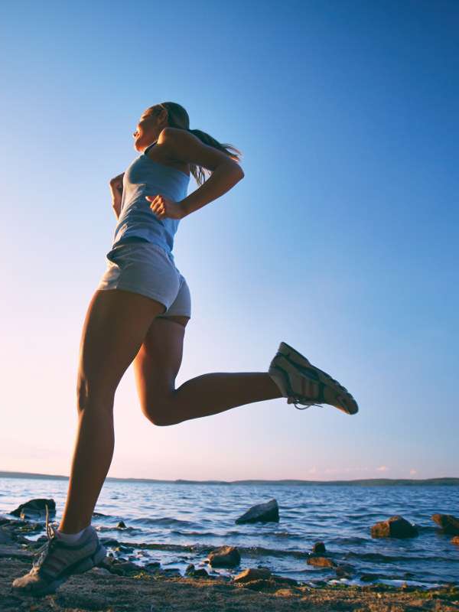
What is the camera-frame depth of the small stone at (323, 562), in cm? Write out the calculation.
Opposite edges: (306, 561), (335, 562)
True size across the view: about 37.9 cm
Apparent size = sqrt((335 - 306)^2 + (562 - 561)^2) = 29 px
Focal length: about 450 px
Depth = focal length * true size / apparent size = 450 * 37.9 / 29 = 588.1 cm
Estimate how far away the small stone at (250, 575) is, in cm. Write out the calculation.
Opposite edges: (233, 579), (271, 572)
True size across the view: about 36.7 cm
Apparent size = sqrt((271 - 233)^2 + (579 - 572)^2) = 39 px
Depth = focal length * true size / apparent size = 450 * 36.7 / 39 = 423.5 cm
